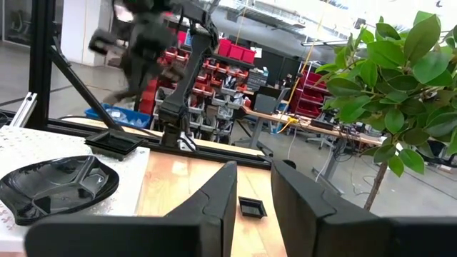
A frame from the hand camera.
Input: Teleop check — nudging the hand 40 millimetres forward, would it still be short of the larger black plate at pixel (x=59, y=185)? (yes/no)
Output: Yes
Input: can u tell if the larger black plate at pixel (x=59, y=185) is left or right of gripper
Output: Left
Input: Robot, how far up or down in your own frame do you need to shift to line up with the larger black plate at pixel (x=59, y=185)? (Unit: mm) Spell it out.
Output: Down: sixty-six millimetres
